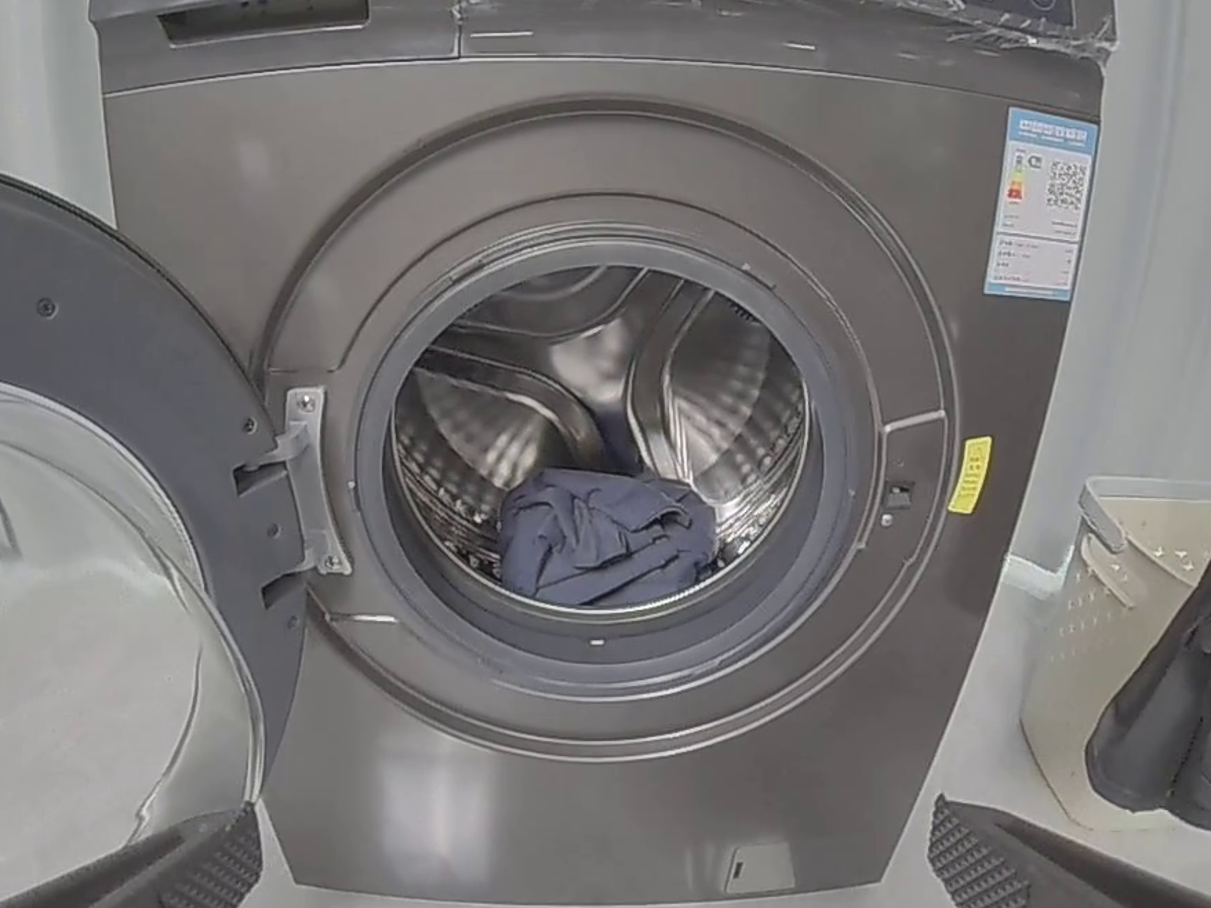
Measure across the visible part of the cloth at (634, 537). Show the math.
Real size: about 21.1 cm
Endpoints: (499, 537), (716, 537)
Size in pixels = 716 - 499 = 217 px
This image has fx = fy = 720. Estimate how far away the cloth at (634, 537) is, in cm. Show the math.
Distance = focal length * real size / size in pixels = 720 * 21.1 / 217 = 70.0 cm
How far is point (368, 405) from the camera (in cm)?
42.5
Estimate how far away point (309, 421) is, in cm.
42.9
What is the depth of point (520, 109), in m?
0.35
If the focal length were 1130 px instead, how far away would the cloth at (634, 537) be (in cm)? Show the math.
Distance = focal length * real size / size in pixels = 1130 * 21.1 / 217 = 109.9 cm
